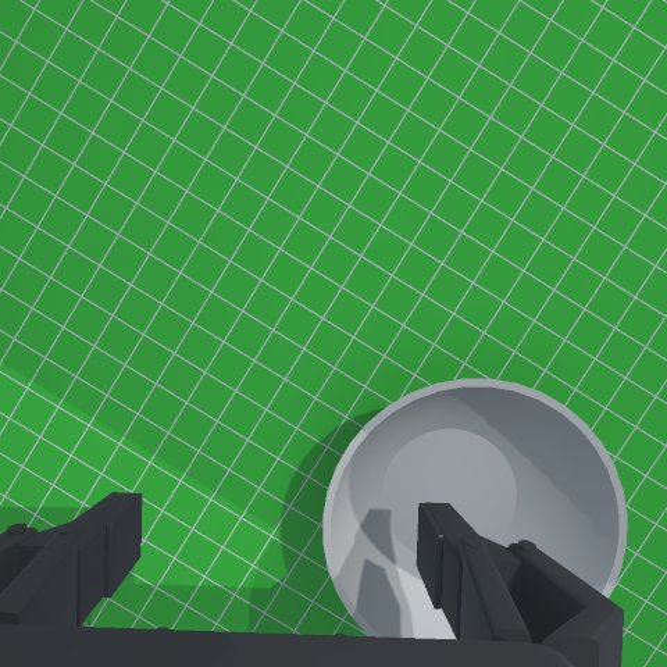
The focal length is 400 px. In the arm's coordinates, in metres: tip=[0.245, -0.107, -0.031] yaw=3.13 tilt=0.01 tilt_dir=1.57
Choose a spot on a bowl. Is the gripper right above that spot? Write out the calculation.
Bowl: pixel (487, 475)
Spot straight below the gripper: (285, 489)
Gap right in the picture ~ 0.087 m
Gap up in the picture ~ 0.010 m
Picture right, in the arm's axes = (cos(yaw), sin(yaw)) = (cos(3.13), sin(3.13)) = (-1.000, 0.012)
Picture up, in the arm's axes = (-sin(yaw), cos(yaw)) = (-0.012, -1.000)
Move = gap right * picture right + gap up * picture up = 0.087 * (-1.000, 0.012) + 0.010 * (-0.012, -1.000) = (-0.087, -0.009) m
Goal = tip + move = (0.245, -0.107) + (-0.087, -0.009) = (0.158, -0.116) m
Distance to move = sqrt((-0.087)**2 + (-0.009)**2) = 0.087 m
Lined up (within 0.02 m)? 0.087 >= 0.02, so no
